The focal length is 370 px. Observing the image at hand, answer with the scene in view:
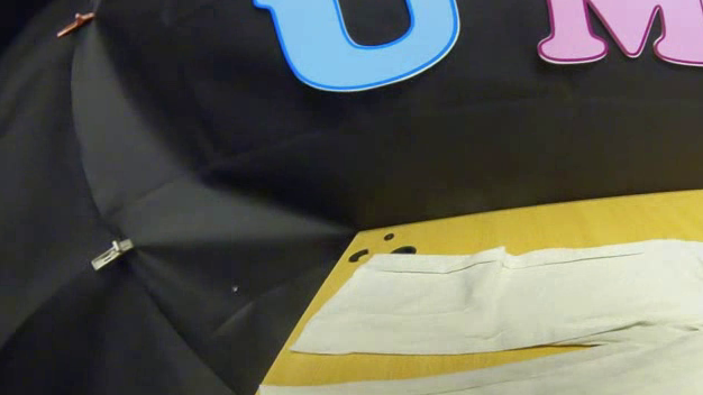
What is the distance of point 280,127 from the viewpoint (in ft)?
2.11

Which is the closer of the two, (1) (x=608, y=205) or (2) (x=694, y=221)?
(2) (x=694, y=221)

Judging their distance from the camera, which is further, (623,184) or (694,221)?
(623,184)

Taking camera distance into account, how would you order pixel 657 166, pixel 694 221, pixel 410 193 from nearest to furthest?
pixel 694 221, pixel 657 166, pixel 410 193

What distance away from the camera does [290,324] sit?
795 mm

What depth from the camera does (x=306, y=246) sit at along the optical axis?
2.646 feet

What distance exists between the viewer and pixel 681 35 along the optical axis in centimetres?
33.5

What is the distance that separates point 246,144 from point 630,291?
27.11 inches

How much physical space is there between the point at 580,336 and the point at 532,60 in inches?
17.65

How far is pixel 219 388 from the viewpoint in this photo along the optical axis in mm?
687

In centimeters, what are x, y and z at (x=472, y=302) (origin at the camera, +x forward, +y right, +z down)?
(43.6, 15.7, 15.7)

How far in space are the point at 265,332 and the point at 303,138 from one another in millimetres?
493

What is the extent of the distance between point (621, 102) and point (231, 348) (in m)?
0.94

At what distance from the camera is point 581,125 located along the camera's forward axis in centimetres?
49.5

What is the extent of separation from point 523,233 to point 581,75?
323mm

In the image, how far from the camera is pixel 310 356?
453mm

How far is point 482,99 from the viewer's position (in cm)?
52.6

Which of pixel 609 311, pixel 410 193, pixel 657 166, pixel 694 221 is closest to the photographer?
pixel 609 311

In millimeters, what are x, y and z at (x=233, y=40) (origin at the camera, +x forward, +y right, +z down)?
(566, -231, -322)

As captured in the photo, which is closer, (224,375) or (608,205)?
(608,205)

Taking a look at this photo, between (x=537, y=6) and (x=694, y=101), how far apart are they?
30.9 centimetres

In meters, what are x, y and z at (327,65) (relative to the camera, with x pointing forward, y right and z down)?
(0.543, -0.052, -0.238)

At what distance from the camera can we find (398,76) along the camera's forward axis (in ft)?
1.73
